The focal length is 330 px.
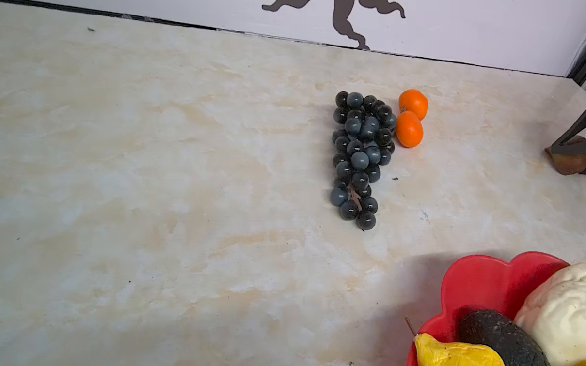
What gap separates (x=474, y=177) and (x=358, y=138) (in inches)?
6.82

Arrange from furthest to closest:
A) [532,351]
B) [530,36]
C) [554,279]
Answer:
[530,36], [554,279], [532,351]

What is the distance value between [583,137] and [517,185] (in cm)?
12.1

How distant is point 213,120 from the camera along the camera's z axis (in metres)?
0.400

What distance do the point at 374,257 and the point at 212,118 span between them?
236mm

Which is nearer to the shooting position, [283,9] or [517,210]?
[517,210]

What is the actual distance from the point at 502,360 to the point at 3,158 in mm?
421

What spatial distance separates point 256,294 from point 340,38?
0.485 m

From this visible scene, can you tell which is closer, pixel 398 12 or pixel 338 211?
pixel 338 211

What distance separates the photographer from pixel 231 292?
0.266 m

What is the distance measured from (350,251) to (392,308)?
62 mm

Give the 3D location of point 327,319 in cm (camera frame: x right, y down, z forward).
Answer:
(2.9, 10.4, 25.6)

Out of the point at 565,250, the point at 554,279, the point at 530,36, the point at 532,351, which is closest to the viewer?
the point at 532,351

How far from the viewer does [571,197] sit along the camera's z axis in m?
0.390

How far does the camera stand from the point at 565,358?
0.638 ft

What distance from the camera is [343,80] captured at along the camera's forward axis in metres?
0.500

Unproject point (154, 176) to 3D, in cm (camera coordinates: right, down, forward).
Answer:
(-12.3, -0.4, 33.7)

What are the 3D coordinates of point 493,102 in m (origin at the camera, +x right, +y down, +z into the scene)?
(0.353, -0.134, 0.528)

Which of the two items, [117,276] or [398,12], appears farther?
[398,12]

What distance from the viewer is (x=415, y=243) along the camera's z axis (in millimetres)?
312

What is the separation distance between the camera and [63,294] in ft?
0.846

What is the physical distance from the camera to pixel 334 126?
422 mm

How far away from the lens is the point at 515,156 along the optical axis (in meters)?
0.435
